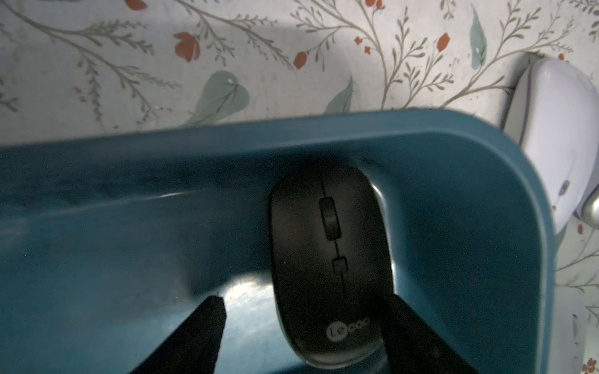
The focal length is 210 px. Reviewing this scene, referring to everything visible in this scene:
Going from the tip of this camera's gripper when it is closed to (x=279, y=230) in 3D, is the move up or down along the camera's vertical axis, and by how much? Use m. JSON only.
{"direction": "up", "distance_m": 0.033}

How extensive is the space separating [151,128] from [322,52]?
0.089 metres

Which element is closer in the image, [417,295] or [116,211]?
[116,211]

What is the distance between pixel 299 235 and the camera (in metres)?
0.087

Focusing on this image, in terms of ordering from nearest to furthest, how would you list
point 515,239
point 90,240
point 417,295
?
point 515,239
point 90,240
point 417,295

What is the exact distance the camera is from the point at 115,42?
0.089 metres

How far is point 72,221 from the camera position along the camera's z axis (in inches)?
3.63

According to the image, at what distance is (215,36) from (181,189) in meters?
0.068

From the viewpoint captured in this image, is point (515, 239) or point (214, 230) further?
point (214, 230)

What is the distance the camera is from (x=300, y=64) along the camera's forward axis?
10.5cm

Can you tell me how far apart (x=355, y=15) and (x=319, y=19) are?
0.019m

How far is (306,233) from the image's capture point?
87 millimetres

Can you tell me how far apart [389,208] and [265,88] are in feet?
0.295

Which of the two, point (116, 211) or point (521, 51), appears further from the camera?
point (521, 51)

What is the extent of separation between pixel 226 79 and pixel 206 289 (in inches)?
3.89

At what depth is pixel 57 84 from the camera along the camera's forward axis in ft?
0.287

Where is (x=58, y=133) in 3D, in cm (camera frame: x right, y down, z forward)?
(-10.3, -2.1, 9.0)

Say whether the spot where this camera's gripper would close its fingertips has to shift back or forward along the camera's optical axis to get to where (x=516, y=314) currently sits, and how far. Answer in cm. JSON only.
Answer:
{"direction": "back", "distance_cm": 2.4}

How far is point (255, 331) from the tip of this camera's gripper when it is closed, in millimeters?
41

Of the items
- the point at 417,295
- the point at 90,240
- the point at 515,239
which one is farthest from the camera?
the point at 417,295

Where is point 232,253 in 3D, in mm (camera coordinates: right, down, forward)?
(-34, 32, 108)

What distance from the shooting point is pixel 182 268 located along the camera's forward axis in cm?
10.4

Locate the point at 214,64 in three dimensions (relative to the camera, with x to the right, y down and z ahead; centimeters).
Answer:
(-3.9, -5.3, 9.8)

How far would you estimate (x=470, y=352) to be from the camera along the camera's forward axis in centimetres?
9.0

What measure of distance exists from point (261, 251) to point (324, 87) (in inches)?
3.42

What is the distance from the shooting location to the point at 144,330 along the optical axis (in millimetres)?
105

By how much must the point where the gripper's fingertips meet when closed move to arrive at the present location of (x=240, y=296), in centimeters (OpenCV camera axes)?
(-3.1, 0.5, 1.7)
